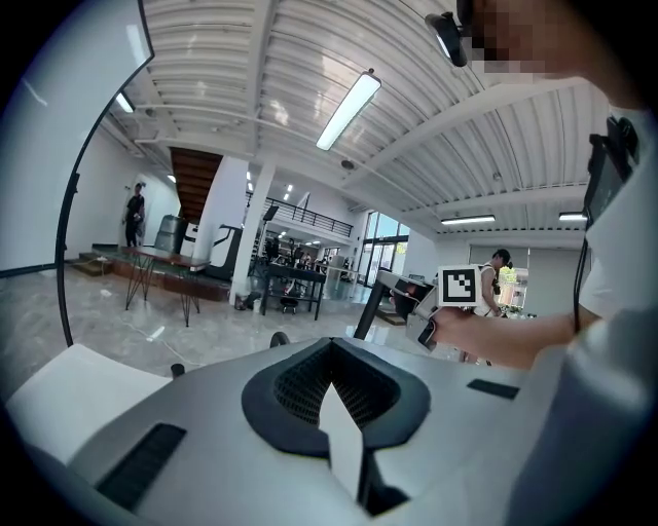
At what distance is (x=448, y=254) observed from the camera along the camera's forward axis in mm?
4201

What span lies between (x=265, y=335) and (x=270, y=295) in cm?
80.7

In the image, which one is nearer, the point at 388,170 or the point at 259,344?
the point at 259,344

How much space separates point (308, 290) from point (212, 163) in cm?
355.7

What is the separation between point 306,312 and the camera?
9.917 feet

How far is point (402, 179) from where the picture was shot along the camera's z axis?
257.6 cm

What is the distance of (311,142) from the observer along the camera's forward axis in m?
2.163

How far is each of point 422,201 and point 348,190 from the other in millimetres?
1745

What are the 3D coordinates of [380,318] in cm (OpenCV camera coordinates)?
(124.9, 140.3, 358.0)

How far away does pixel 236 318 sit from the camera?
200.1 cm

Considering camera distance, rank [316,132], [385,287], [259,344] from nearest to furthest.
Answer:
[385,287] → [259,344] → [316,132]

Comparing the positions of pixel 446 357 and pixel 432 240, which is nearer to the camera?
pixel 446 357

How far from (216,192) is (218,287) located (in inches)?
70.47

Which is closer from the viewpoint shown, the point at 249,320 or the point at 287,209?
the point at 249,320

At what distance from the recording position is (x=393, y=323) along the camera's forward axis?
334.2 centimetres

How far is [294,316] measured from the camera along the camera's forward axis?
265.9cm

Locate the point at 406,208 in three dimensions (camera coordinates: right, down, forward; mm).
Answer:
(1984, -1403, 3665)

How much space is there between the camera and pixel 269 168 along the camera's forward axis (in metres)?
2.533

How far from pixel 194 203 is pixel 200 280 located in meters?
2.549

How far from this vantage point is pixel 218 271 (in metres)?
2.614

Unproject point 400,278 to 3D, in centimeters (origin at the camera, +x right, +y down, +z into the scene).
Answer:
(13.4, 3.2, 27.9)

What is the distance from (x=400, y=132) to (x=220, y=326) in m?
3.438

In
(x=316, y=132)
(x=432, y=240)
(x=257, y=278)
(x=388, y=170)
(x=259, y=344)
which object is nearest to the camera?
(x=259, y=344)
